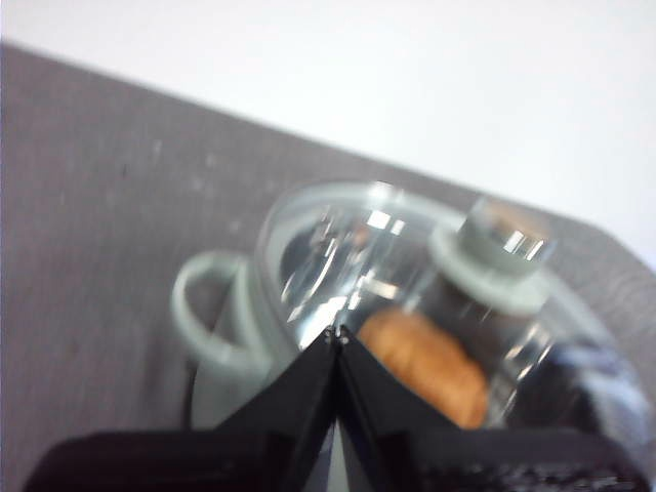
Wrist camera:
### Between the spot at pixel (x=477, y=211) and the spot at pixel (x=5, y=62), which is further from where the shot was taken?
the spot at pixel (x=5, y=62)

### What's the camera's distance to the spot at pixel (x=343, y=405)?
around 0.107 m

### Looking at this photo, is the spot at pixel (x=416, y=125) or the spot at pixel (x=179, y=367) farther from where the picture was taken?
the spot at pixel (x=416, y=125)

### Are the camera and the spot at pixel (x=226, y=208) separated by more than 0.92 m?
no

### Can you tell how far the spot at pixel (x=127, y=345) is from the camera?
around 0.330 m

